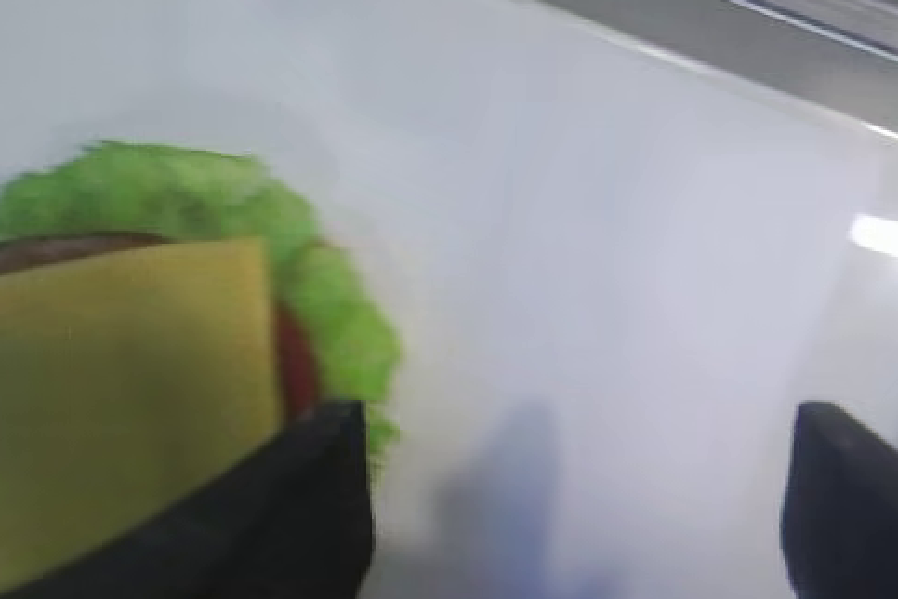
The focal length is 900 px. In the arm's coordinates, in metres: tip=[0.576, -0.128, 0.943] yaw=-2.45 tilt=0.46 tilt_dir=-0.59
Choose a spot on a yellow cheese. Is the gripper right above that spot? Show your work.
Yellow cheese: pixel (129, 361)
Spot straight below the gripper: (636, 405)
Error right in the image ≈ -0.103 m
Error up in the image ≈ 0.012 m
Image right, in the arm's axes = (cos(yaw), sin(yaw)) = (cos(-2.45), sin(-2.45)) = (-0.770, -0.638)
Image up, in the arm's axes = (-sin(yaw), cos(yaw)) = (0.638, -0.770)
Move = error right × image right + error up × image up = -0.103 × (-0.770, -0.638) + 0.012 × (0.638, -0.770) = (0.087, 0.056) m
New position = tip + move = (0.576, -0.128) + (0.087, 0.056) = (0.663, -0.072) m
Distance to move = √(0.087² + 0.056²) = 0.103 m
Lined up (within 0.02 m)? 0.103 ≥ 0.02, so no
